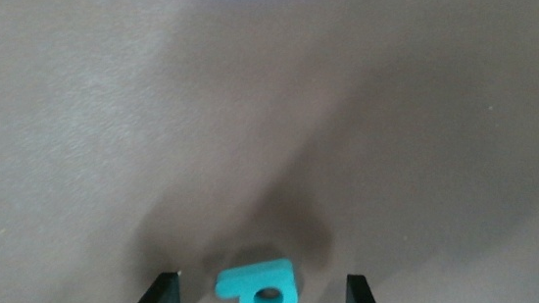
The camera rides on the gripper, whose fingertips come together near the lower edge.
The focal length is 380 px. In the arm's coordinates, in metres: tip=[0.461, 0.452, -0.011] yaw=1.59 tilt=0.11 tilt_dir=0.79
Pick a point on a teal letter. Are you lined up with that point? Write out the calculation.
Teal letter: at (259, 291)
Spot straight below the gripper: (265, 290)
Gap right in the image ~ -0.002 m
Gap up in the image ~ 0.004 m
Image right, in the arm's axes = (cos(yaw), sin(yaw)) = (cos(1.59), sin(1.59)) = (-0.019, 1.000)
Image up, in the arm's axes = (-sin(yaw), cos(yaw)) = (-1.000, -0.019)
Move = gap right * image right + gap up * image up = -0.002 * (-0.019, 1.000) + 0.004 * (-1.000, -0.019) = (-0.004, -0.002) m
Target = tip + move = (0.461, 0.452) + (-0.004, -0.002) = (0.457, 0.450) m
Length of the move = sqrt((-0.004)**2 + (-0.002)**2) = 0.004 m
Lined up (within 0.02 m)? 0.004 < 0.02, so yes
